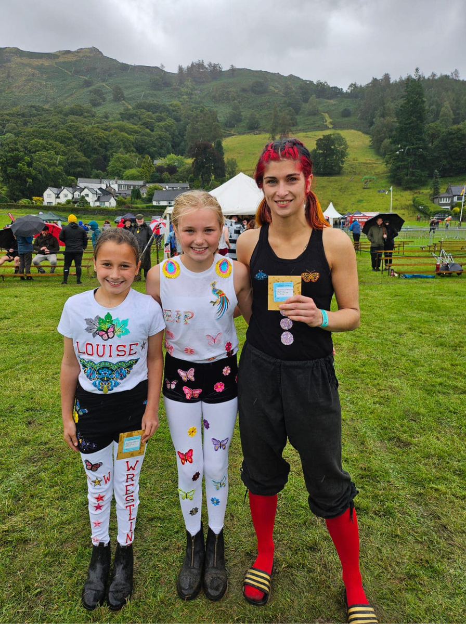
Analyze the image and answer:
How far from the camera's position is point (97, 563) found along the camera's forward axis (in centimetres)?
205

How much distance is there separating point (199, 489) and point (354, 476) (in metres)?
1.51

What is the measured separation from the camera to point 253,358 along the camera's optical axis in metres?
1.86

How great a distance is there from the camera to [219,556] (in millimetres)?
2133

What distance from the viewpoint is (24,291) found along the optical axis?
34.1ft

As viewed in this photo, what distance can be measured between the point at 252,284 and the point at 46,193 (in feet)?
268

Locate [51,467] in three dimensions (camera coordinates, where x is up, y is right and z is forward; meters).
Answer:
(-1.35, -1.57, 3.07)

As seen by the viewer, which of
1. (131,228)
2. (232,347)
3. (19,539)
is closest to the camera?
(232,347)

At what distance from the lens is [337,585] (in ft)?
6.76

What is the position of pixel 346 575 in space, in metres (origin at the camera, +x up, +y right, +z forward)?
(-1.44, 0.62, 1.94)

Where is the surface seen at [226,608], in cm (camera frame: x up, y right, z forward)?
(-161, -4, 193)

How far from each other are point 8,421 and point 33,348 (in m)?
2.45

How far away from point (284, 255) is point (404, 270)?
1406 centimetres

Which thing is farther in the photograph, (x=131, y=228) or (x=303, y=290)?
(x=131, y=228)

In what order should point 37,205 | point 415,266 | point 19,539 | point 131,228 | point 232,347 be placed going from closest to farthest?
point 232,347, point 19,539, point 131,228, point 415,266, point 37,205

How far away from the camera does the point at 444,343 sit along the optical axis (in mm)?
5918

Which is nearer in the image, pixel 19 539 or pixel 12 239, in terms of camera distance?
pixel 19 539

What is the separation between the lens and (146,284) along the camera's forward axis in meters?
2.02

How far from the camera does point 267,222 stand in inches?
76.7

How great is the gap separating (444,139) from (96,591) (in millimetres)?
91589

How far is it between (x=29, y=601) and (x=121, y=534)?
57 cm

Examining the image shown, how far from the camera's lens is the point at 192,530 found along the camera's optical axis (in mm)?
2141

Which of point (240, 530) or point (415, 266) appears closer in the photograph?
point (240, 530)
